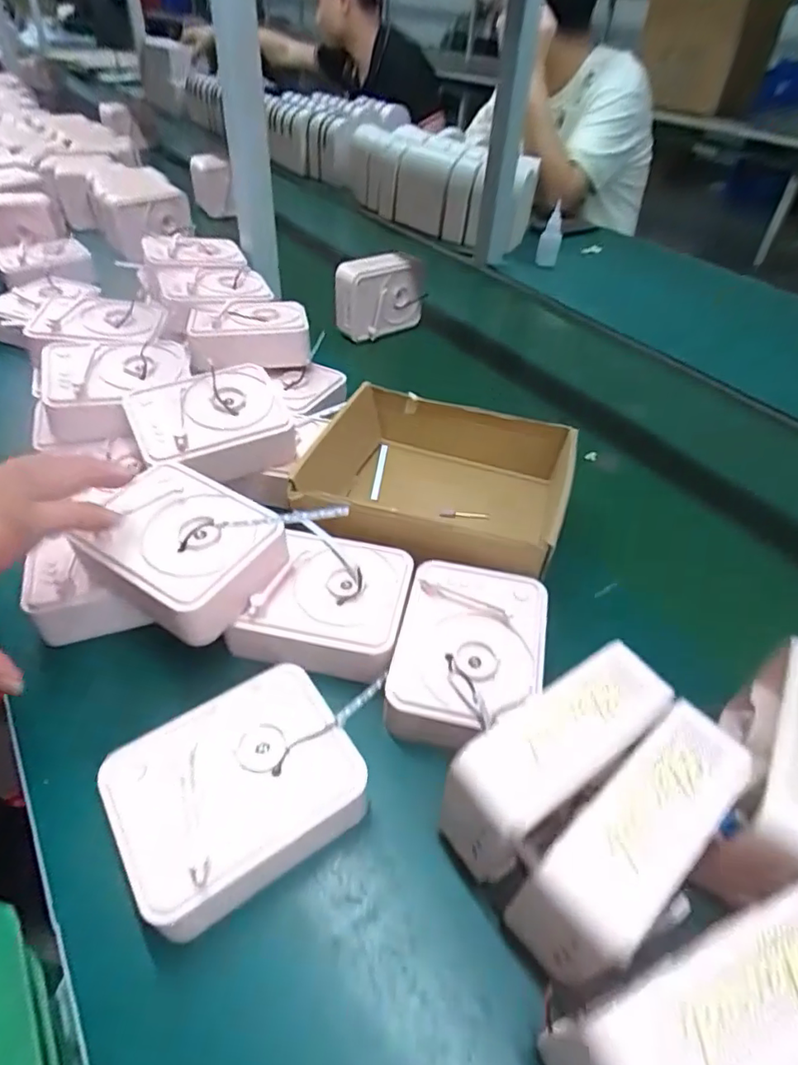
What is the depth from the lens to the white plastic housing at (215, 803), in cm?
32.7
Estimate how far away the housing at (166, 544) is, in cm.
39.8
